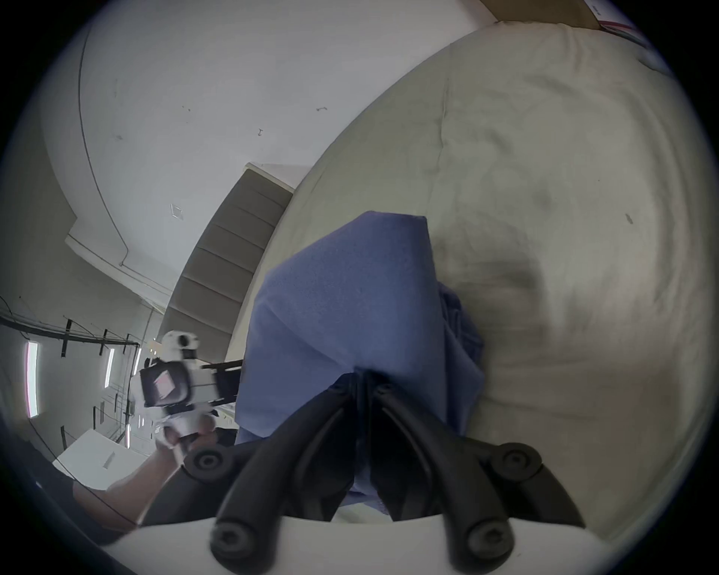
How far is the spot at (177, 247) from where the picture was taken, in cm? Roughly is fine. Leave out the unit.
228
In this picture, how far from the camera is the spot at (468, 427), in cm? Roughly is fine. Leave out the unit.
8
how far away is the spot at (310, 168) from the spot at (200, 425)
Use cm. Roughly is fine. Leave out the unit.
132
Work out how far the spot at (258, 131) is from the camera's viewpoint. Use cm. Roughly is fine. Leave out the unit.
91
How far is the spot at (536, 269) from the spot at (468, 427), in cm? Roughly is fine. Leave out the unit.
9
